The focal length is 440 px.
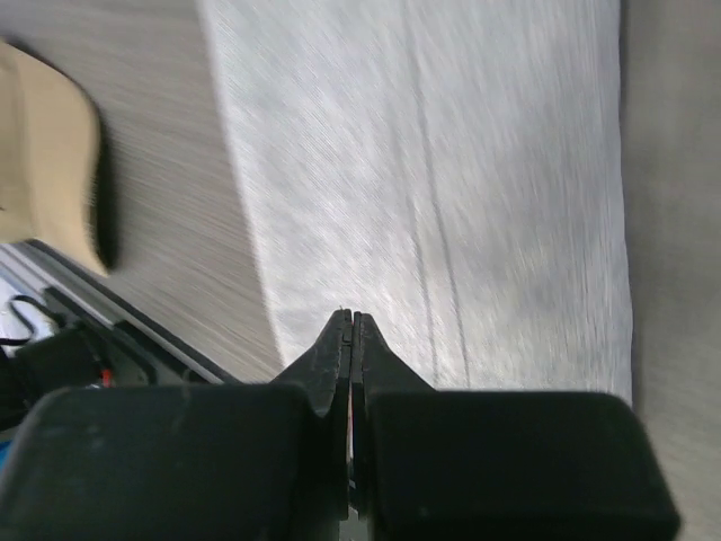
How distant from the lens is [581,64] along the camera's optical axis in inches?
5.44

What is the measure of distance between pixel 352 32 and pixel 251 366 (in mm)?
218

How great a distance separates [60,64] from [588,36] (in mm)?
359

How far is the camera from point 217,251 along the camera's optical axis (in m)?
0.284

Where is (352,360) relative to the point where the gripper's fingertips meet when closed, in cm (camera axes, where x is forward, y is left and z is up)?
(-5.0, -0.1, -0.2)

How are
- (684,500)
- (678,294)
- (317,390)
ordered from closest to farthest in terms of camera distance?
(317,390), (678,294), (684,500)

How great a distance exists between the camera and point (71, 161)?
0.316m

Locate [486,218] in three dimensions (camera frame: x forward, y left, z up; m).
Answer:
(0.173, -0.048, 0.020)

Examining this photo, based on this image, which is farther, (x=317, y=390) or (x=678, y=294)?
(x=678, y=294)

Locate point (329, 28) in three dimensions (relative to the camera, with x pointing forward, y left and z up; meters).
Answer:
(0.186, 0.014, 0.102)

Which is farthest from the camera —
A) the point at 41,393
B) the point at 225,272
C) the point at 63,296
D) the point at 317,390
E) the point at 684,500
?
the point at 63,296

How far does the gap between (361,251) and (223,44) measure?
5.03 inches

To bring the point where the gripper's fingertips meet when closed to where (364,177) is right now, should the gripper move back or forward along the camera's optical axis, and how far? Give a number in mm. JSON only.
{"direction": "forward", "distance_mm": 50}

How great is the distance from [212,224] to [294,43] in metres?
0.126

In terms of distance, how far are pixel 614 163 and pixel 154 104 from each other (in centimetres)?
25.8

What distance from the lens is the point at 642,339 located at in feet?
0.503

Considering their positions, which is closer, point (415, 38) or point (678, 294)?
point (678, 294)

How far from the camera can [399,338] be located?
218 mm

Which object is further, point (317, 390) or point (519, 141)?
point (519, 141)

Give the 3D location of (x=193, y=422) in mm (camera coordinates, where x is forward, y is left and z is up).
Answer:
(33, 13, -12)

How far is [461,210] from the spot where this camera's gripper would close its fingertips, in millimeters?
66

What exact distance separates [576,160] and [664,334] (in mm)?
66

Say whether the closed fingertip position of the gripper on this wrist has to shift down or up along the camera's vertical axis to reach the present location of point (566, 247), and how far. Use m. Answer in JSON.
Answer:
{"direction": "up", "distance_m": 0.026}

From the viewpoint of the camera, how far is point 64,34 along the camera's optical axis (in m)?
0.307

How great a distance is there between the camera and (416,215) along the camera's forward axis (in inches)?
7.48

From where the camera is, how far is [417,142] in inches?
7.05

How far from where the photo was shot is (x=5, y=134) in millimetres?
329
